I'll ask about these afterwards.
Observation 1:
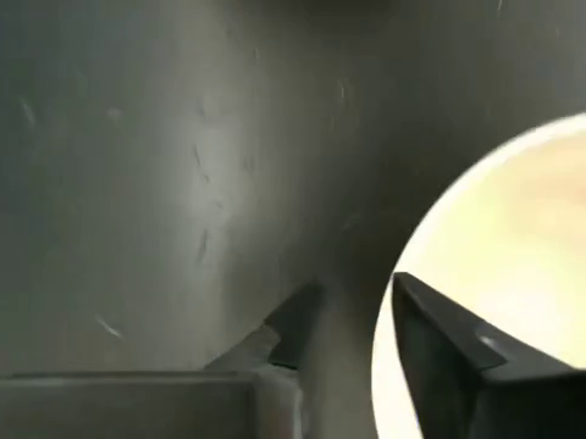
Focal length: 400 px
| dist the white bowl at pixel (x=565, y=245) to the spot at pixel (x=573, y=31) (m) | 0.10 |
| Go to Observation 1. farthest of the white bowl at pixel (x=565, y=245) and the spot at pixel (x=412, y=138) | spot at pixel (x=412, y=138) |
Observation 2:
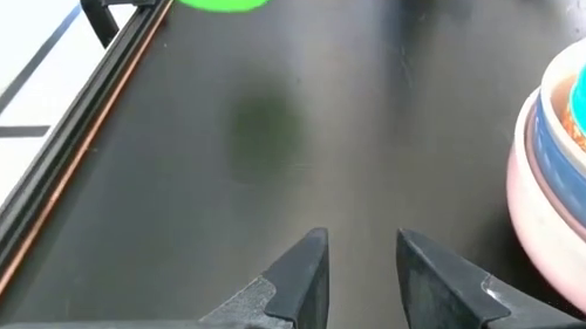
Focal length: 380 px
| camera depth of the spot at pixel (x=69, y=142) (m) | 0.35 |
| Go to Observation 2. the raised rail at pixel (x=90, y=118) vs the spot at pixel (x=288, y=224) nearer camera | spot at pixel (x=288, y=224) |
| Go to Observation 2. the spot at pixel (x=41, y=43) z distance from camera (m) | 2.02 |
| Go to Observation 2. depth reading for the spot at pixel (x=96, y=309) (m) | 0.25 |
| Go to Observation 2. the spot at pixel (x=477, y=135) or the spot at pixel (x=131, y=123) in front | spot at pixel (x=477, y=135) |
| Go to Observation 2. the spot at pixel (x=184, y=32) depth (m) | 0.49 |
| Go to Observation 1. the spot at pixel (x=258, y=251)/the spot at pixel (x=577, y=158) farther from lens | spot at pixel (x=258, y=251) |
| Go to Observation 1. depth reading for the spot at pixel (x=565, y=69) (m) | 0.16 |
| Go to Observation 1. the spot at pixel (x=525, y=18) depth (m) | 0.16 |
